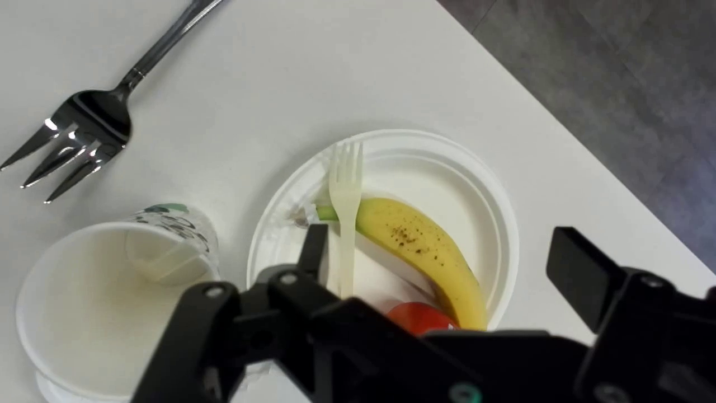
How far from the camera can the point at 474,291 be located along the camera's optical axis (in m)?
0.335

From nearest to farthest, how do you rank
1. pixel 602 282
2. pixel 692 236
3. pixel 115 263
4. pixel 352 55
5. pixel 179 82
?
pixel 602 282
pixel 115 263
pixel 179 82
pixel 352 55
pixel 692 236

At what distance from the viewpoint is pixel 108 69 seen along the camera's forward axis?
0.884 feet

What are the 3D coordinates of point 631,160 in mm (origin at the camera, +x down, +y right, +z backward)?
(-144, 906, -1377)

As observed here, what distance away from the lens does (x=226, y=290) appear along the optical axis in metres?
0.109

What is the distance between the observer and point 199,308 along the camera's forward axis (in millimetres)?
101

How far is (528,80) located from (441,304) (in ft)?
3.545

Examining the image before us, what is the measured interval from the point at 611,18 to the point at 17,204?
59.11 inches

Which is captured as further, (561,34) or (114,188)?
(561,34)

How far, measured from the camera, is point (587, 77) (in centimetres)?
127.6

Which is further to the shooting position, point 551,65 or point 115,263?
point 551,65

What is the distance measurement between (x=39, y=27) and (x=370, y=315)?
29.2cm

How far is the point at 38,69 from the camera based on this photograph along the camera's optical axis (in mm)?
260

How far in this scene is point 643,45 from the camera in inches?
50.88

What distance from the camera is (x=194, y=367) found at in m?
0.083

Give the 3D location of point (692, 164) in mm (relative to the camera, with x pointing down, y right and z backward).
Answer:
(-137, 1156, -1436)

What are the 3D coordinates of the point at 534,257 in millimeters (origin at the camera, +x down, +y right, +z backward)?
(51, 161, -382)

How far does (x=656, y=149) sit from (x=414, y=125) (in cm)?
143.1

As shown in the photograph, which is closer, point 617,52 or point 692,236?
point 617,52

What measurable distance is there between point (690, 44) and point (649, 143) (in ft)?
1.096

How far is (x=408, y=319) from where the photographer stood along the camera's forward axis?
0.329 metres

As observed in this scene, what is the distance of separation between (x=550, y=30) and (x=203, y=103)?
4.035ft

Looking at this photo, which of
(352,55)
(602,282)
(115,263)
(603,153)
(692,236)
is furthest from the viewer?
(692,236)
